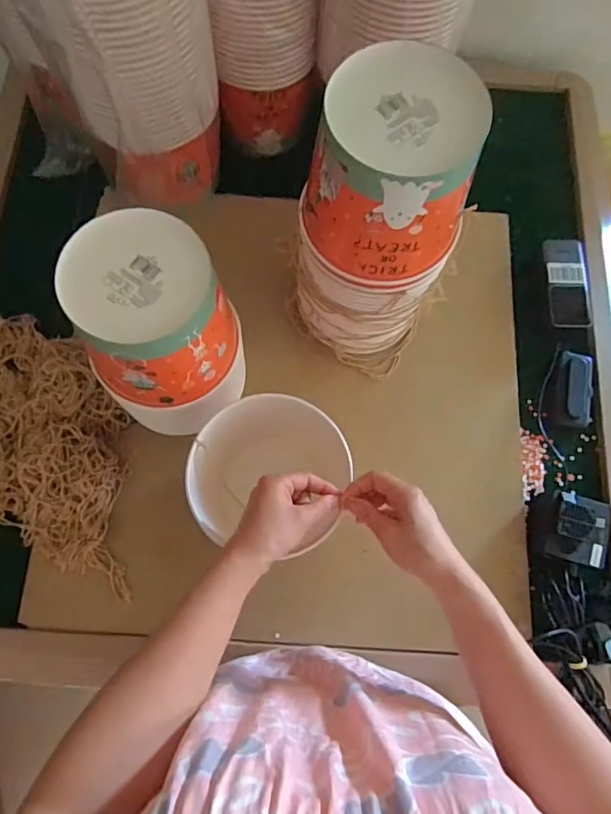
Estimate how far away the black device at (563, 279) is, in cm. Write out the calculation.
Edge pixels: (561, 239), (572, 328)
True span ≈ 12.2 cm
Apparent span = √((572 − 561)² + (328 − 239)²) = 90 px
Focal length ≈ 510 px
Depth = focal length × true span ÷ apparent span = 510 × 12.2 ÷ 90 = 69.1 cm
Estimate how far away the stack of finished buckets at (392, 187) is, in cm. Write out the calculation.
Edge pixels: (427, 44), (337, 357)
True span ≈ 34.9 cm
Apparent span = √((427 − 337)² + (357 − 44)²) = 326 px
Depth = focal length × true span ÷ apparent span = 510 × 34.9 ÷ 326 = 54.6 cm
